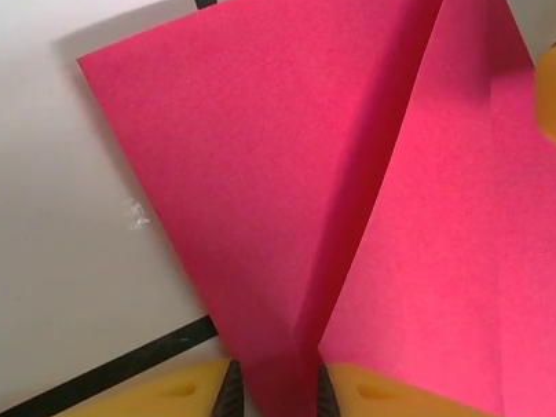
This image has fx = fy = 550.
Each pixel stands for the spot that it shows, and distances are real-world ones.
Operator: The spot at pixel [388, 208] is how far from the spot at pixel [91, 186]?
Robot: 2.2in
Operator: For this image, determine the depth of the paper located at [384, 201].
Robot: 4.1in
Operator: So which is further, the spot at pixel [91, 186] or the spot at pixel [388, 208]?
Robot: The spot at pixel [388, 208]
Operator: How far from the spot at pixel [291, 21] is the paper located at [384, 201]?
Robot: 1.5in
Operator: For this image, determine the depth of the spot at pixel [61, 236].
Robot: 3.3in
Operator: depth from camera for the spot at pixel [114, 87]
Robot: 3.3in
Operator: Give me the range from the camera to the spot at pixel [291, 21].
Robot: 3.8in
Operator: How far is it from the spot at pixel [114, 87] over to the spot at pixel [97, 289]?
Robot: 1.3in
